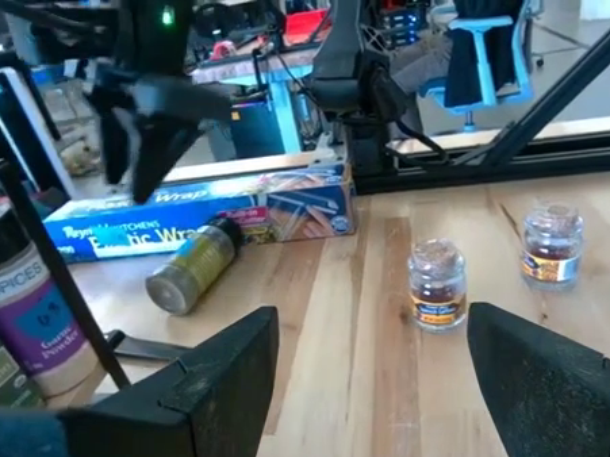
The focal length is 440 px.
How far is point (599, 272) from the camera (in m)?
0.339
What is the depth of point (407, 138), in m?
0.589
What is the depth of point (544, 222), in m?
0.317
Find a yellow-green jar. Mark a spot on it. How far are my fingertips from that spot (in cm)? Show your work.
Where the fingertips would meet: pixel (370, 323), depth ≈ 11.0 cm
Yellow-green jar: pixel (194, 268), depth ≈ 39.1 cm
Forward = object depth − fingertip depth = 39.1 − 11.0 = 28.1 cm
Right of the fingertips ≈ -13.2 cm
Down from the fingertips ≈ 0.0 cm
Straight-line distance = √(forward² + right² + down²) = √(28.1² + (-13.2)² + 0.0²) = 31.0 cm
